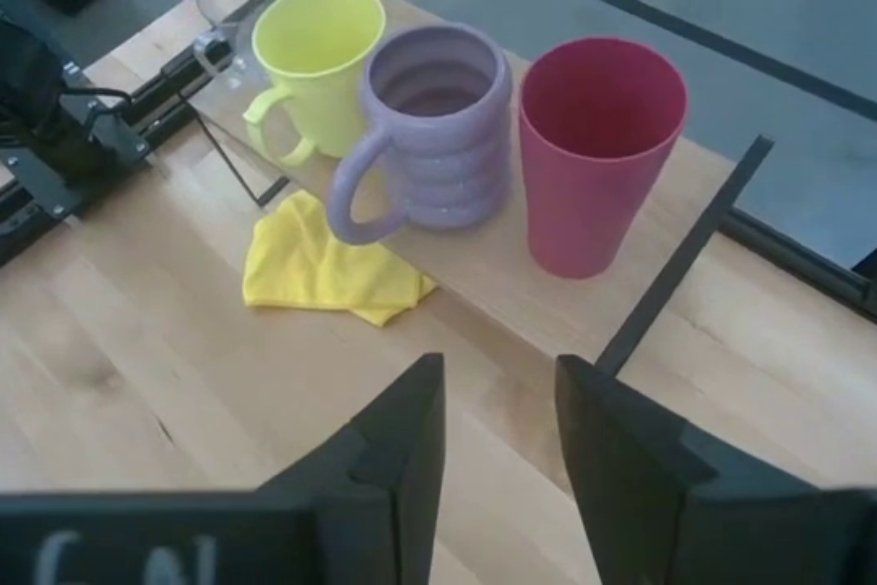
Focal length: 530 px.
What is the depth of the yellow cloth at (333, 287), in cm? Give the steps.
Real span ≈ 16.0 cm
Edges: (253, 231), (384, 324)
Span in pixels = √((384 − 253)² + (324 − 231)²) = 161 px
Depth = focal length × real span / span in pixels = 530 × 16.0 / 161 = 52.7 cm
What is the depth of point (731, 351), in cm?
45.8
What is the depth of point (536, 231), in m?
0.318
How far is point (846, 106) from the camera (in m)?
1.576
